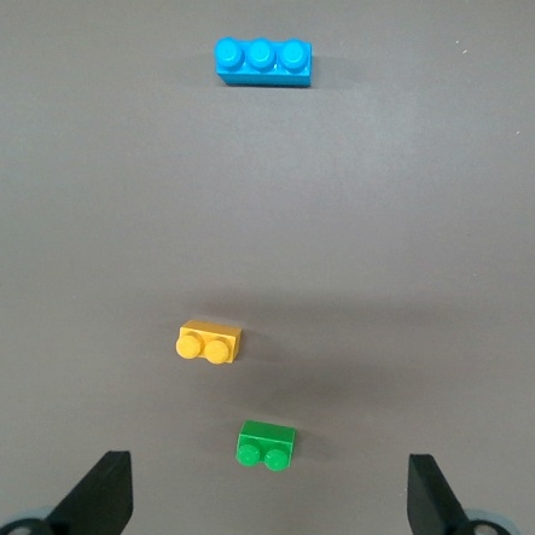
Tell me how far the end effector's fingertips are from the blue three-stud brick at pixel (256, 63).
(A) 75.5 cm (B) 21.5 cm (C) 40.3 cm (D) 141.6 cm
(C)
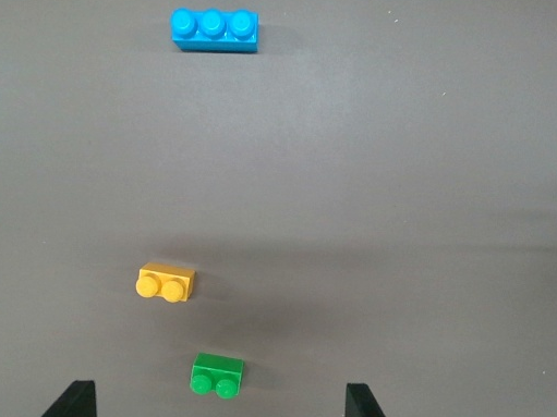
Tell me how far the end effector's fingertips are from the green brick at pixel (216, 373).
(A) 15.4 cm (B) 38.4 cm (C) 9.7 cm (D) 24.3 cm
(B)
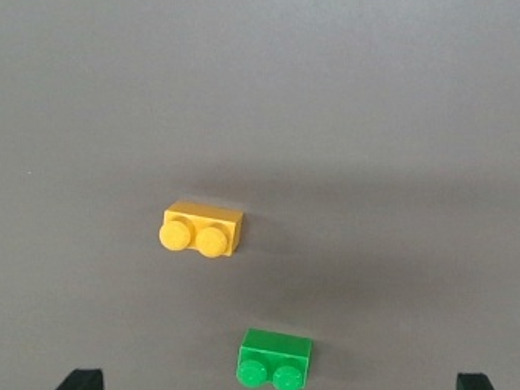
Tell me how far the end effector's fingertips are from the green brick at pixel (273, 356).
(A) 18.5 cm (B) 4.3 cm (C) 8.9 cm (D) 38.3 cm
(D)
